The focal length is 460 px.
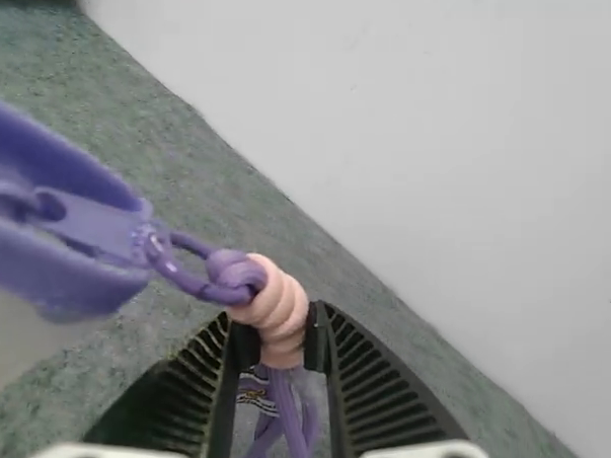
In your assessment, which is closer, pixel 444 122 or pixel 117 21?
pixel 444 122

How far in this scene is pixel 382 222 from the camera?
0.424 m

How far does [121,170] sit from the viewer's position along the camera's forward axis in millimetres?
362

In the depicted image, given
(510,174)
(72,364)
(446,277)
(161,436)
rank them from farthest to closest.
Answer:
(446,277), (510,174), (72,364), (161,436)

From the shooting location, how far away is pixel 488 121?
0.351 meters

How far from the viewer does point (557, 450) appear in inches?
16.15

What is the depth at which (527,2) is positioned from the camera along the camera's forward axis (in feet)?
1.014

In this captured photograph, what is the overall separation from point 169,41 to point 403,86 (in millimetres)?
234

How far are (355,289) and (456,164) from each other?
139mm

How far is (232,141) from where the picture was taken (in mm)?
460

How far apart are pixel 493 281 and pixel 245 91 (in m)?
0.286

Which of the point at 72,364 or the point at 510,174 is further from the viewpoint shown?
the point at 510,174

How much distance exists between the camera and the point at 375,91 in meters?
0.380

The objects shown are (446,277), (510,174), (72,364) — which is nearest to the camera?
(72,364)

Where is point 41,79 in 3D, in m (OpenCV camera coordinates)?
(-0.219, -0.124, 0.387)

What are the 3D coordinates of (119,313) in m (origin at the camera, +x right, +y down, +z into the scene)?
(-0.114, 0.052, 0.284)

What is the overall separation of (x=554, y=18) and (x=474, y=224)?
0.164 metres

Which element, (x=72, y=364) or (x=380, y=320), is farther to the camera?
(x=380, y=320)

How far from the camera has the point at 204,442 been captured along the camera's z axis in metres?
0.079

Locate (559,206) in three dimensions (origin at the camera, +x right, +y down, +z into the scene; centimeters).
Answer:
(20.0, -1.8, 35.5)

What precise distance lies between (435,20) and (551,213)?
0.175 metres

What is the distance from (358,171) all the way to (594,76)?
0.192m

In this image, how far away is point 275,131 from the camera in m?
0.437
